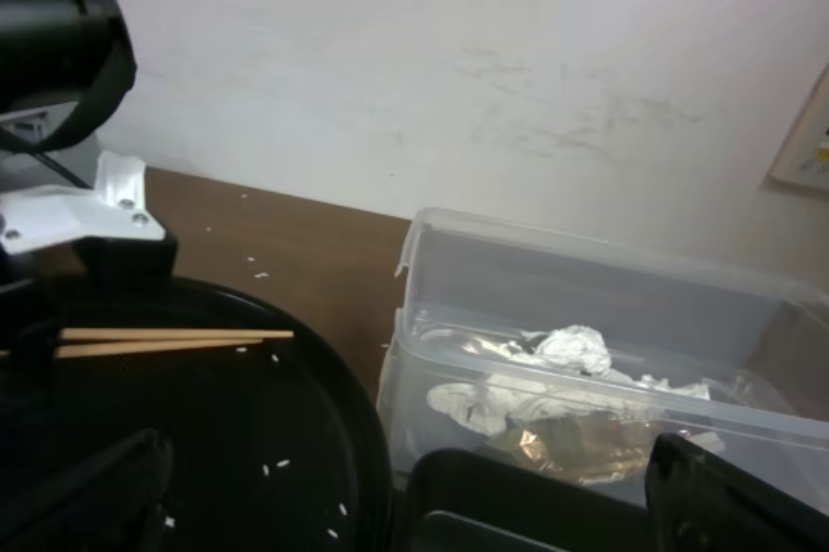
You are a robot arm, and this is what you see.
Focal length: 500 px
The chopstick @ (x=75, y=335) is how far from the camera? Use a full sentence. Measured from the camera, the chopstick @ (x=75, y=335) is 34.2 centimeters away.
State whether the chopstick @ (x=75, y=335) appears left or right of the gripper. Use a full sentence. The chopstick @ (x=75, y=335) is positioned to the gripper's left.
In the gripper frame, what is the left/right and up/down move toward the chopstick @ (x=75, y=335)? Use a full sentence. In the end effector's frame, pointing the fingers straight at the chopstick @ (x=75, y=335) calls for a shift of 23.1 centimeters left and 10.9 centimeters down.
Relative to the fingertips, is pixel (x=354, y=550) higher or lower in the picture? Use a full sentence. In the picture, pixel (x=354, y=550) appears lower than the fingertips.
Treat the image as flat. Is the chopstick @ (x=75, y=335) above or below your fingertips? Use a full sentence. In the image, the chopstick @ (x=75, y=335) is above the fingertips.
